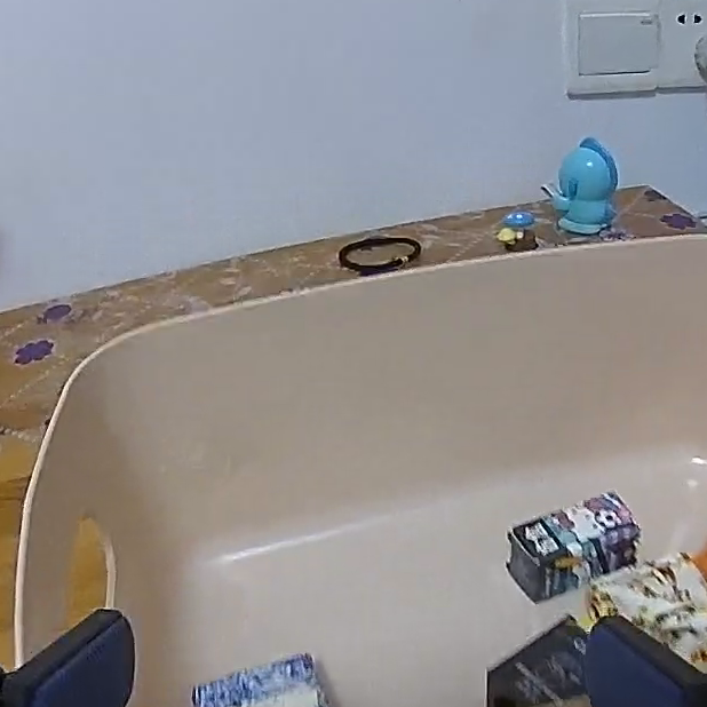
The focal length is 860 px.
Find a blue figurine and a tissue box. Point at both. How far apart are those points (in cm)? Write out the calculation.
Blue figurine: pixel (587, 177), depth: about 60.6 cm
Tissue box: pixel (593, 539), depth: about 33.3 cm
Offset across the image: about 24.1 cm
Depth offset = 60.6 - 33.3 = 27.3 cm
Total distance = sqrt(offset across the image^2 + depth offset^2) = sqrt(24.1^2 + 27.3^2) = 36.4 cm
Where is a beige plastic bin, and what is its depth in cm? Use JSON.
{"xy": [314, 471], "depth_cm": 36.9}
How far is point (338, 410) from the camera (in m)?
0.36
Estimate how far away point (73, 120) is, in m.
0.56
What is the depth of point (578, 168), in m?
0.61
